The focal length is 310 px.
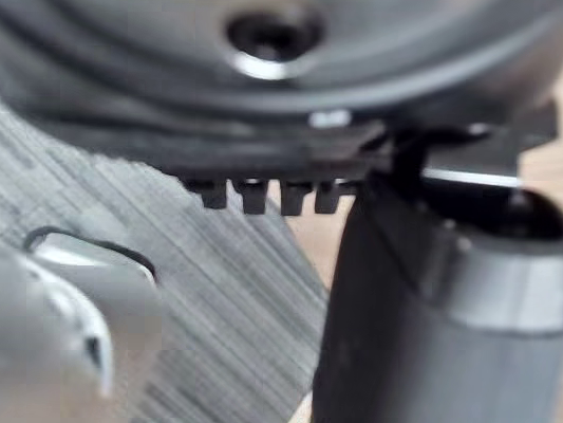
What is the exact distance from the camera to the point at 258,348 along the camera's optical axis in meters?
0.622

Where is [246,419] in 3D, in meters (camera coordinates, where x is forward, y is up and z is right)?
(0.609, -0.410, -0.069)

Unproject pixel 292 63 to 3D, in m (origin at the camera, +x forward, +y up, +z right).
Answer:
(0.045, 0.021, 0.001)

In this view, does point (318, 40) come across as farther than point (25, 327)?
No

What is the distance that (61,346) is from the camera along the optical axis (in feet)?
0.509

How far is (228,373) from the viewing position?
597 millimetres

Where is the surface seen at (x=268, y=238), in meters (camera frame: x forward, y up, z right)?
(0.641, -0.059, -0.027)

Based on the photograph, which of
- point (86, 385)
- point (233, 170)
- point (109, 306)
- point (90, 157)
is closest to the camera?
point (233, 170)

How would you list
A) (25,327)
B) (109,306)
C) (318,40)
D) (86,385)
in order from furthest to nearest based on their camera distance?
(109,306) > (86,385) > (25,327) > (318,40)

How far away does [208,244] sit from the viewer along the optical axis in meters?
0.590

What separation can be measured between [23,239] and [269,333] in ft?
1.494

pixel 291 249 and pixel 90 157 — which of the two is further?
pixel 291 249

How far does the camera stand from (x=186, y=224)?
0.576 m

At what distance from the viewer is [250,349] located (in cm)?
61.7

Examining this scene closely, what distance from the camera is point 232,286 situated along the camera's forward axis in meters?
0.607

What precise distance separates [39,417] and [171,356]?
0.468 meters

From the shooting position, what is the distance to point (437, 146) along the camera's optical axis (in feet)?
0.158

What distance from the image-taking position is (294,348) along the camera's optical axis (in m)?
0.655

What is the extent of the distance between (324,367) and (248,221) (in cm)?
56.6

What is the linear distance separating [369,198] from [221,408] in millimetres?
666

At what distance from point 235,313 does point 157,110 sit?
23.71 inches

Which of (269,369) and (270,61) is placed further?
(269,369)

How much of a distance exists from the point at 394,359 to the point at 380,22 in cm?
4.4
